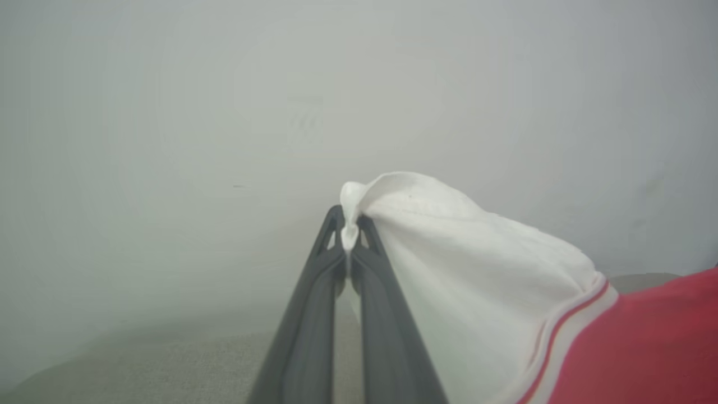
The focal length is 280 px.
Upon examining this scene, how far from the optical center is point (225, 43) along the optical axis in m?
0.338

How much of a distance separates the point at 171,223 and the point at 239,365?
250 mm

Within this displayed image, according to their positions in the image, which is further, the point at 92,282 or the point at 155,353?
the point at 92,282

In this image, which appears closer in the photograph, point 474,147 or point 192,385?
point 192,385

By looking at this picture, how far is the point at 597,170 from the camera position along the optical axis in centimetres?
47.7

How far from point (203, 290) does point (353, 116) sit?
40.7 cm

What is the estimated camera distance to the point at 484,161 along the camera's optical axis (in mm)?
444

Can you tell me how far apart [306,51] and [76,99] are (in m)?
0.312

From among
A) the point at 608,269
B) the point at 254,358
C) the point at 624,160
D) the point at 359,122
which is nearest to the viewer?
the point at 254,358

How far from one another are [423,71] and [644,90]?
38.0 cm

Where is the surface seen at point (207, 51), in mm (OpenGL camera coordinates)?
(-189, 178, -339)

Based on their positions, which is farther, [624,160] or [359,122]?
[624,160]

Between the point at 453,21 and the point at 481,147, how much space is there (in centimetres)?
18.6

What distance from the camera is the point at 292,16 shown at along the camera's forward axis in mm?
335

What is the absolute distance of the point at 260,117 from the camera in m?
0.379

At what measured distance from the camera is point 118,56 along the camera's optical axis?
33.1 cm

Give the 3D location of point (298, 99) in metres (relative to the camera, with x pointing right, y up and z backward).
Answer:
(-0.081, 0.128, -0.374)

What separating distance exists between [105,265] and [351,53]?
1.635 ft

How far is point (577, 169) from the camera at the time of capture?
47.1 centimetres

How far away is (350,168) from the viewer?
42.4cm

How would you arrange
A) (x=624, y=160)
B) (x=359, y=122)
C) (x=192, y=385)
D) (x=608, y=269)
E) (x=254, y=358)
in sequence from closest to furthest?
1. (x=192, y=385)
2. (x=254, y=358)
3. (x=359, y=122)
4. (x=624, y=160)
5. (x=608, y=269)

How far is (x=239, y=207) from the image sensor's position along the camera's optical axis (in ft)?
1.422

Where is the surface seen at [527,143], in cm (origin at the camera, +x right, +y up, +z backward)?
(27.4, 8.0, -43.8)
